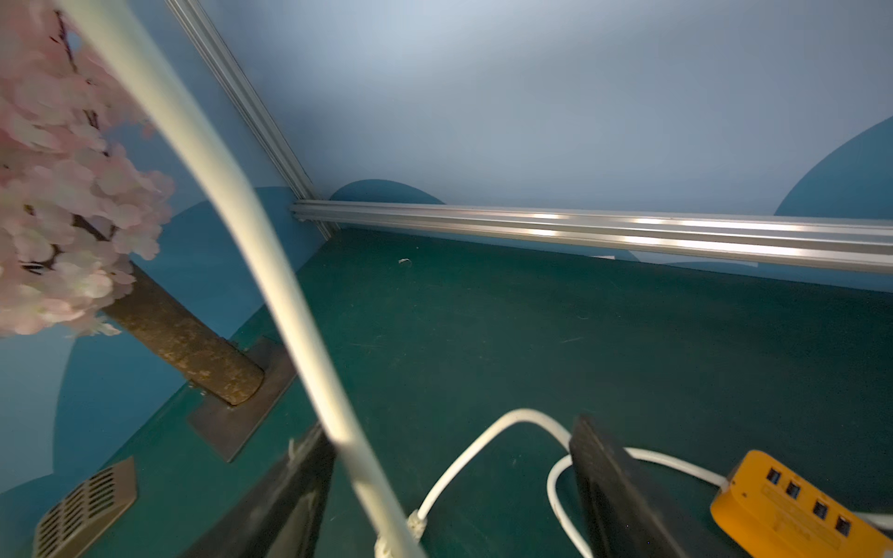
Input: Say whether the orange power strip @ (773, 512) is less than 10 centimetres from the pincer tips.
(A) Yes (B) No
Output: B
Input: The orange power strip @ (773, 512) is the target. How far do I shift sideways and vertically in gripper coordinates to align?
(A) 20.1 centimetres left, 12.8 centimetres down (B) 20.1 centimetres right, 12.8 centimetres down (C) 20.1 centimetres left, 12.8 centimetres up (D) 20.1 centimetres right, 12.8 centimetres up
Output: B
